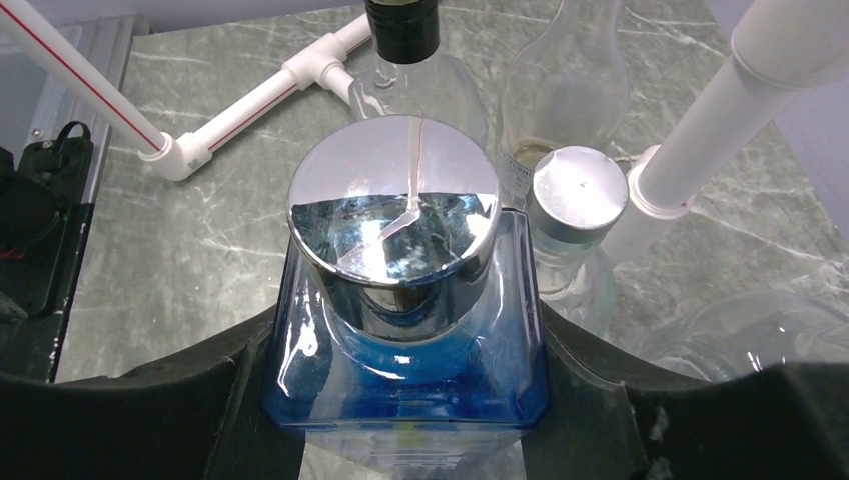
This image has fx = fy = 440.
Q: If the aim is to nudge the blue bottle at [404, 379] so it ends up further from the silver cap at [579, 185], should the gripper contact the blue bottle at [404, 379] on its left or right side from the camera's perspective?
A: Right
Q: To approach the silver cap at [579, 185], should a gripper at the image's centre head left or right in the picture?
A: Right
